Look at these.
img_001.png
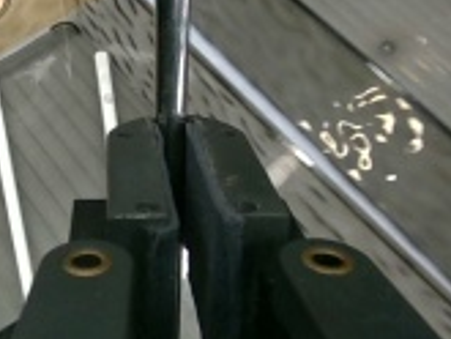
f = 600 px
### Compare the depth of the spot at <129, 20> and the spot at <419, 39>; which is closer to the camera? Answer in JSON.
{"result": "spot at <129, 20>"}

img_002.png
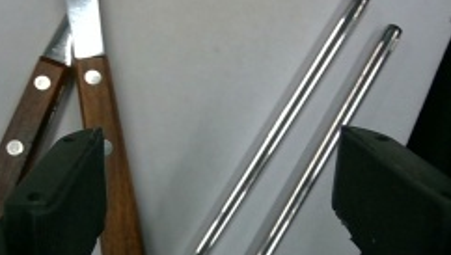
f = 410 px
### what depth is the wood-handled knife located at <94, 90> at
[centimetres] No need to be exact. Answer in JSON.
{"result_cm": 15}

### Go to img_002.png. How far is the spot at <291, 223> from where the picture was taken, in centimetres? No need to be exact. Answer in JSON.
{"result_cm": 16}

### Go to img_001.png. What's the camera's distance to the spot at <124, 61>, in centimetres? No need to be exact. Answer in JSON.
{"result_cm": 30}

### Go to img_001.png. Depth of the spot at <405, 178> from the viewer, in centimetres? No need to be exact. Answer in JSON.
{"result_cm": 27}

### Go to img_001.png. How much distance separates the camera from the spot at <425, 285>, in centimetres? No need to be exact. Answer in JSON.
{"result_cm": 21}

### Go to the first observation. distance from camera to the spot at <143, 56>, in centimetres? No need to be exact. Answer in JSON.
{"result_cm": 28}

